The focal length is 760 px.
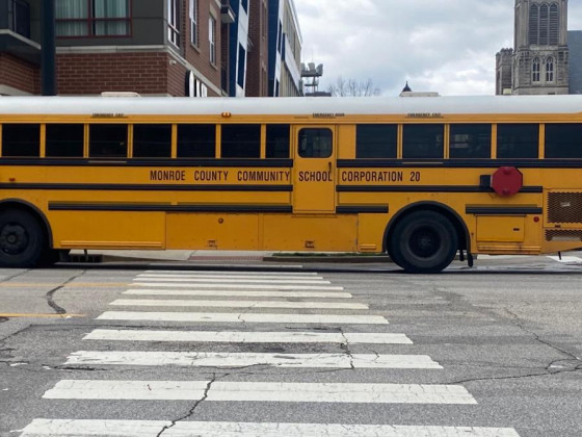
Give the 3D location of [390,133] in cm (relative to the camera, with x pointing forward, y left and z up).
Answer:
(1322, -171, 146)

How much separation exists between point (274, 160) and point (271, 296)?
3.67 m

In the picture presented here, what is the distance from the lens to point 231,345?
6.98 m

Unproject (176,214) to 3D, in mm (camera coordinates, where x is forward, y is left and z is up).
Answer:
(13351, 2016, 64)

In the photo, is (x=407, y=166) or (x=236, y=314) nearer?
(x=236, y=314)

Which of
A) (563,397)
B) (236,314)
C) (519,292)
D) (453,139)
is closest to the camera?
(563,397)

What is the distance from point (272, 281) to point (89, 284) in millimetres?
2860

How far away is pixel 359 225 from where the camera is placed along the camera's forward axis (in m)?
13.3

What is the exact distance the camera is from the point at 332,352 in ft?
22.3

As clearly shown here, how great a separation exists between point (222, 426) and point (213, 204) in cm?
874

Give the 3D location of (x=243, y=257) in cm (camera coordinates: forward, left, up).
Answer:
(1679, 104, -86)

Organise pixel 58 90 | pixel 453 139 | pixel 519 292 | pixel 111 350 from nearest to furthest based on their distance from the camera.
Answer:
pixel 111 350 → pixel 519 292 → pixel 453 139 → pixel 58 90

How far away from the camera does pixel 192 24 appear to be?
25.4m

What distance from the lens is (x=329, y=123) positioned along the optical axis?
13220mm

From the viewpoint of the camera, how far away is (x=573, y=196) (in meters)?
13.1

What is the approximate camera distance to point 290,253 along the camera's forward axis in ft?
55.8

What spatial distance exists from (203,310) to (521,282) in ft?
19.5

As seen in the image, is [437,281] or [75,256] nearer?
[437,281]

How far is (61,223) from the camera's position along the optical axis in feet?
44.1

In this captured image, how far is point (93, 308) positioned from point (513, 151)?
306 inches

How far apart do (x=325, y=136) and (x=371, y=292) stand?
11.7 ft

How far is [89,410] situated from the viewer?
5.00 metres

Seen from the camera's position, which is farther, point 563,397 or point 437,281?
point 437,281
